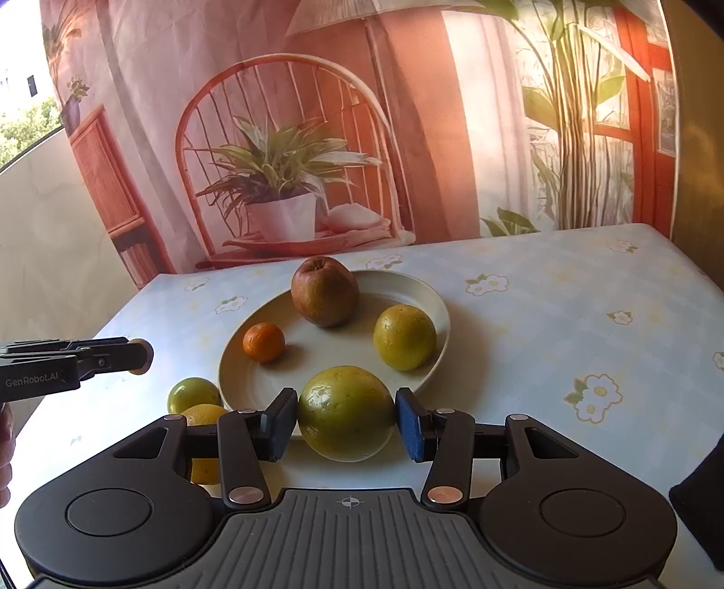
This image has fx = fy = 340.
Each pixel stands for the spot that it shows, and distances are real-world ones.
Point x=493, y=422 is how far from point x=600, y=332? about 129 mm
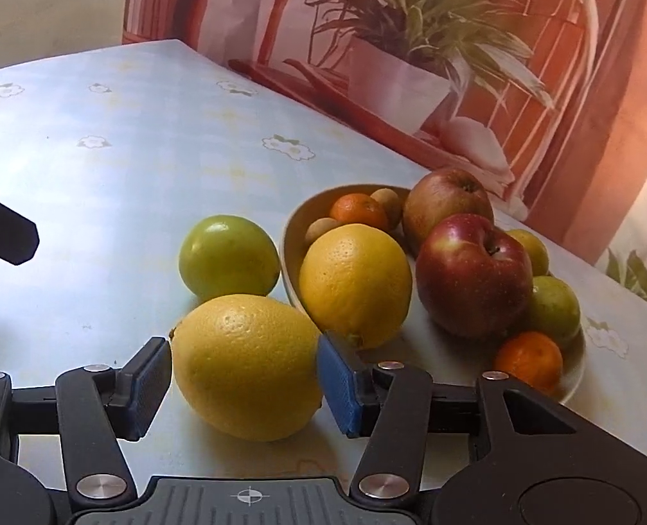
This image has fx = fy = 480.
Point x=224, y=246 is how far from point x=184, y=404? about 75 mm
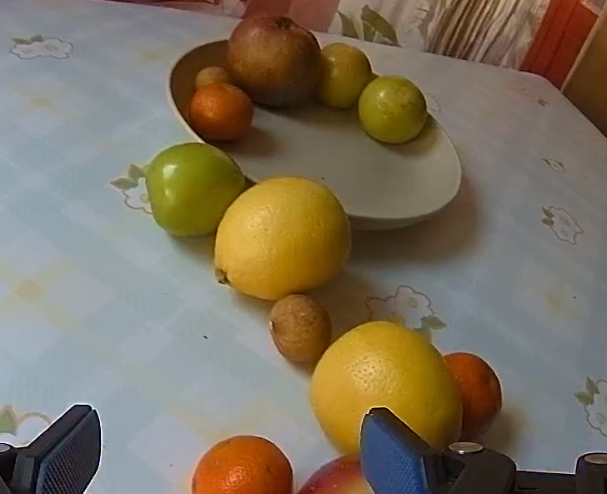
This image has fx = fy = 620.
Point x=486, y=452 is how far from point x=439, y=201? about 282 mm
